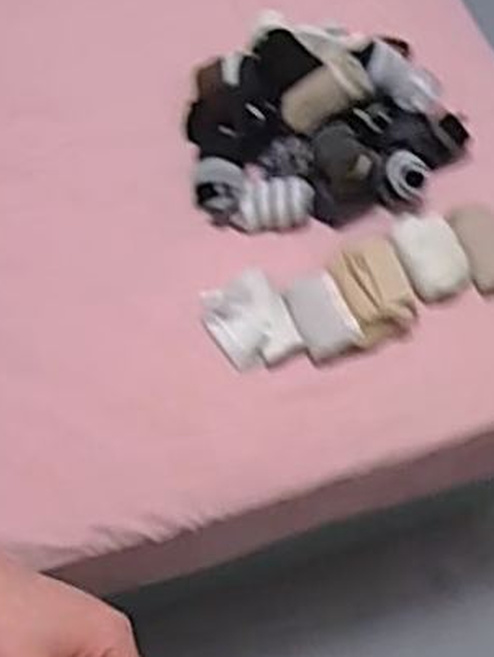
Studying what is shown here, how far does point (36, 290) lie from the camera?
106.5 centimetres

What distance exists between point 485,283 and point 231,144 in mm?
347

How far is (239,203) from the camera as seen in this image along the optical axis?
110.9cm

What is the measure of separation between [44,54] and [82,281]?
1.202 feet

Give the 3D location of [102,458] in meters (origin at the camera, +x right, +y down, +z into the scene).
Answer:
(-0.154, 0.137, 0.973)

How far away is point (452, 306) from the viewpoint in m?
1.095

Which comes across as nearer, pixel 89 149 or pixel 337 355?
pixel 337 355

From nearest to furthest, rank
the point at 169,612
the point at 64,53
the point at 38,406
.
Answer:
the point at 38,406
the point at 64,53
the point at 169,612

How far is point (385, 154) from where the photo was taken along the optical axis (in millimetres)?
1108

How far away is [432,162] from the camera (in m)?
1.163

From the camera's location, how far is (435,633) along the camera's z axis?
1.684m

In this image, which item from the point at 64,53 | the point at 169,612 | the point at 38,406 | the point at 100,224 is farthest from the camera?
the point at 169,612

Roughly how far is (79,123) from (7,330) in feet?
1.029

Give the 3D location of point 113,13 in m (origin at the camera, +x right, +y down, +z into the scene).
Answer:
(-0.189, -0.446, 1.302)

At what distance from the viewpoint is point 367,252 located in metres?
1.096

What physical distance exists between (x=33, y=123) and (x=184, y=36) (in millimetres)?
242

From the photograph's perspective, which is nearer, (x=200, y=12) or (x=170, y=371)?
(x=170, y=371)

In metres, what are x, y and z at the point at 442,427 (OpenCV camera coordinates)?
(0.211, 0.107, 1.026)

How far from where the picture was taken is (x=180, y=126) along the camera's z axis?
3.865 ft

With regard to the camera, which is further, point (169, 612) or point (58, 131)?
point (169, 612)

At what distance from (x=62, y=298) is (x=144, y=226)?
14.1 centimetres

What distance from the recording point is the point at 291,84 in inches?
44.06

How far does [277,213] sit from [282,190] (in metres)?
0.028
